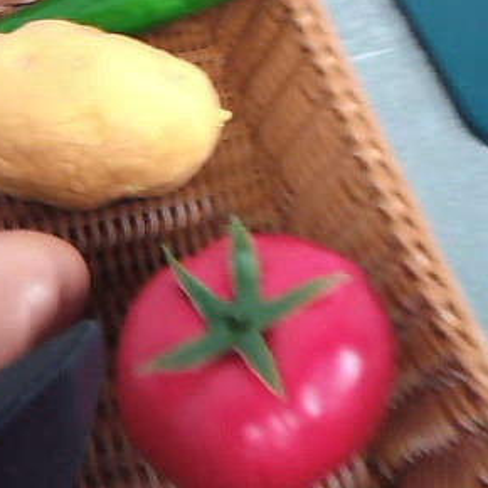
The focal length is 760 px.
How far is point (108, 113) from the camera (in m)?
0.252
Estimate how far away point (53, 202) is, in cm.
26.7
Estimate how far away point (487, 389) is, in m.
0.226
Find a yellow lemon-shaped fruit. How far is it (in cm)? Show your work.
Location: (66, 115)
Edge pixels: (58, 206), (100, 31)
Apparent size = √((100 − 58)² + (206 − 31)²) = 180 px
Real size ≈ 6.2 cm
Distance = focal length × real size ÷ apparent size = 760 × 6.2 ÷ 180 = 26.2 cm
